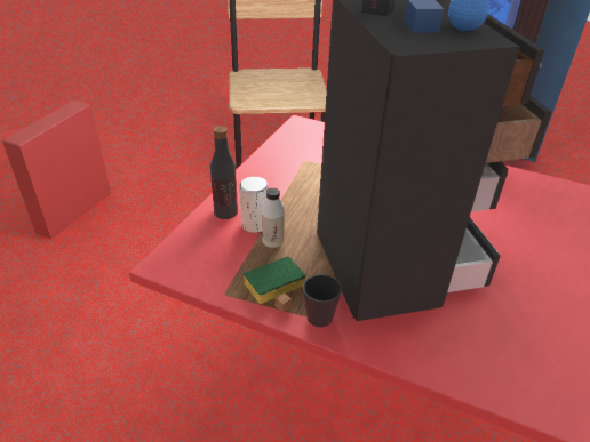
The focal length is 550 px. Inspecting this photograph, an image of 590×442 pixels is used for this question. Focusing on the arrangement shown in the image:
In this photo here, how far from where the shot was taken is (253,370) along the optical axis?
1824 mm

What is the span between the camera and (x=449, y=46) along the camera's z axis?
2.628 feet

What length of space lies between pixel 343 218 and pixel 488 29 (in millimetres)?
416

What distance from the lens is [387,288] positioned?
105.6cm

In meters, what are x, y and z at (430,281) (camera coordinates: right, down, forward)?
(0.265, 0.119, 1.074)

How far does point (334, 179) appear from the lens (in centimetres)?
111.6

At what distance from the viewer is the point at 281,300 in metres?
1.101

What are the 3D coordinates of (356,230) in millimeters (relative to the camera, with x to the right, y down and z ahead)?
(113, 18, 1017)

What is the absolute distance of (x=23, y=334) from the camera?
191.8cm

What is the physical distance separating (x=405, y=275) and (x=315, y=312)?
18.6cm

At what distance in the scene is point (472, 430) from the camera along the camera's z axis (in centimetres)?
167.4

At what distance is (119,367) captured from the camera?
181.7 centimetres

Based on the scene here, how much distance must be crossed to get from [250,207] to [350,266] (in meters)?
0.302

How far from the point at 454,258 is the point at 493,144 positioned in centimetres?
23.2

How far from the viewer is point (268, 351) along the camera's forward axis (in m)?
1.892

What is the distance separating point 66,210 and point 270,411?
1.313 metres

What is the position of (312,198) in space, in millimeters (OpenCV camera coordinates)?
(46, -59, 1430)
